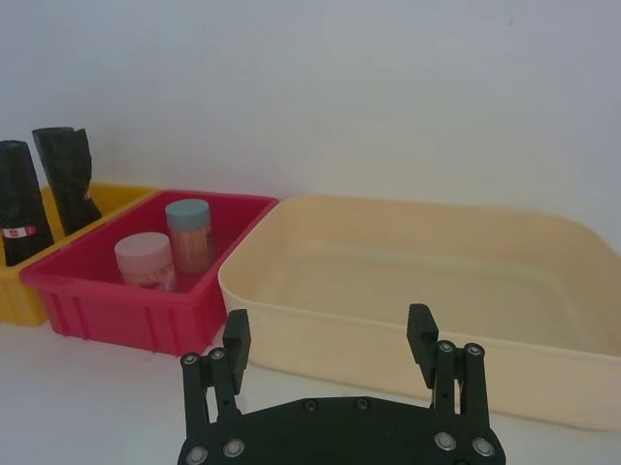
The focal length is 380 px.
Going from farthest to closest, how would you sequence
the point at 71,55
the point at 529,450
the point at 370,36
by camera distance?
the point at 71,55 → the point at 370,36 → the point at 529,450

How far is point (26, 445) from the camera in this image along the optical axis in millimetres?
280

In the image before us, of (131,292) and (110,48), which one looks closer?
(131,292)

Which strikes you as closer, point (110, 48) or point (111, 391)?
point (111, 391)

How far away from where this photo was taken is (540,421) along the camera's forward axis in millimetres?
294

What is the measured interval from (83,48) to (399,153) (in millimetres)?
444

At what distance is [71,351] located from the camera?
35.5cm

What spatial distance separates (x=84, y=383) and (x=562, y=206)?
21.01 inches

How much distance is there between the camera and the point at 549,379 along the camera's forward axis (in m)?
0.268

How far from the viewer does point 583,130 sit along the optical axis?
1.329 feet

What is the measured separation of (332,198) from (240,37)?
226 millimetres

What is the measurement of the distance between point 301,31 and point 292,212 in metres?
0.216

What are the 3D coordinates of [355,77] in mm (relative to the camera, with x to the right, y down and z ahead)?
(51, -182, 447)

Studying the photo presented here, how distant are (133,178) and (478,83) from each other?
1.634 ft

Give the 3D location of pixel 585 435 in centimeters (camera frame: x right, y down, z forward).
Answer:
(20.7, 15.4, 28.7)

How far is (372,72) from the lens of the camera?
43.9cm

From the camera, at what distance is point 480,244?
473mm

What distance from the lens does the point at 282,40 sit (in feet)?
1.476

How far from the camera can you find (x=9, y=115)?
58.1cm

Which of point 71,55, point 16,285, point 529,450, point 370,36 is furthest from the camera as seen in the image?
point 71,55

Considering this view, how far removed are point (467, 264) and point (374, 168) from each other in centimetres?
17.0

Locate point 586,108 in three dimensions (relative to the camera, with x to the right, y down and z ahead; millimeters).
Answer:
(288, -131, 396)

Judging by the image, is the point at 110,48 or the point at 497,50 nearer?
the point at 497,50
